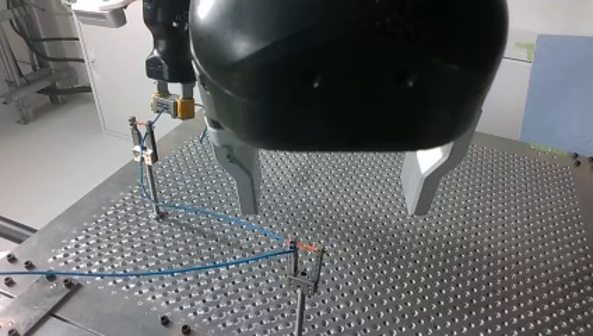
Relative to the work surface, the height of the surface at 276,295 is 0.0 inches.
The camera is 17.7 inches above the work surface.
